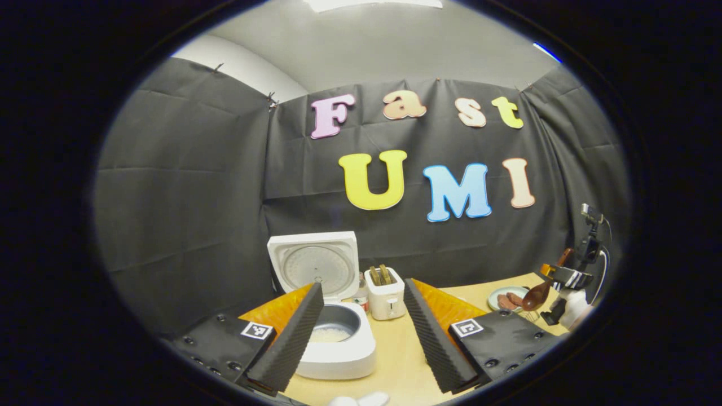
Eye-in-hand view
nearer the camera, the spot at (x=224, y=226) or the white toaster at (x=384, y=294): The white toaster at (x=384, y=294).
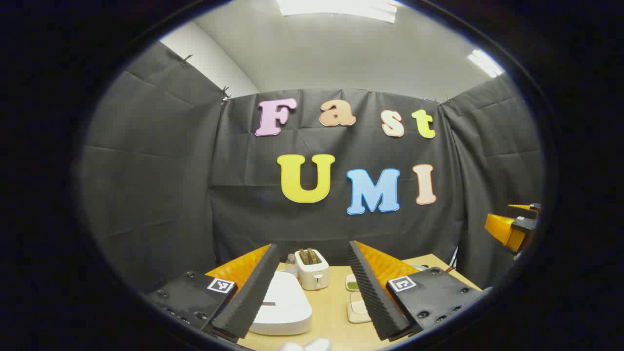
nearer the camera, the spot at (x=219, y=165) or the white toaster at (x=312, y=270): The white toaster at (x=312, y=270).
